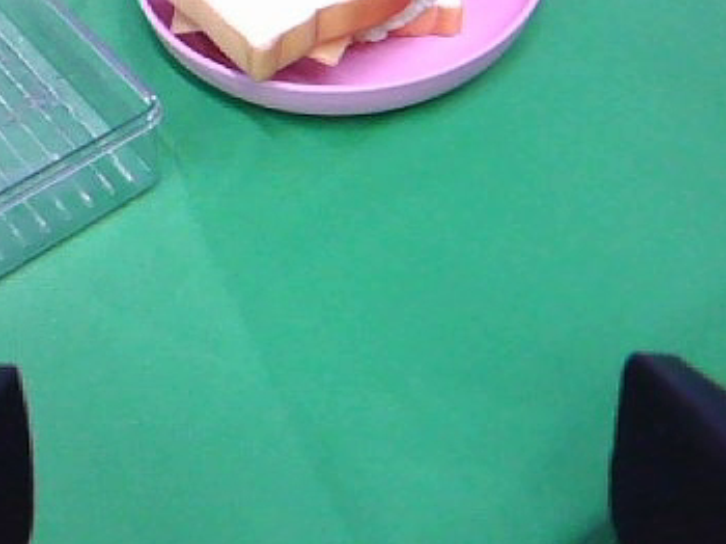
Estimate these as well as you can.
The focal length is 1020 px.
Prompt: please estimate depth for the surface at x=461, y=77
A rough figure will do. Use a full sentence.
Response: From the lens, the surface at x=461, y=77 is about 0.48 meters away.

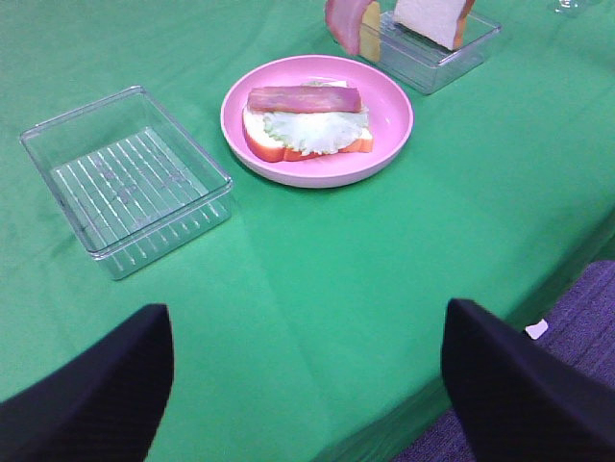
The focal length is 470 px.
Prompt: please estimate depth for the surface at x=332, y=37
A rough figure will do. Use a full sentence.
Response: From the lens, the surface at x=332, y=37 is about 0.68 meters away.

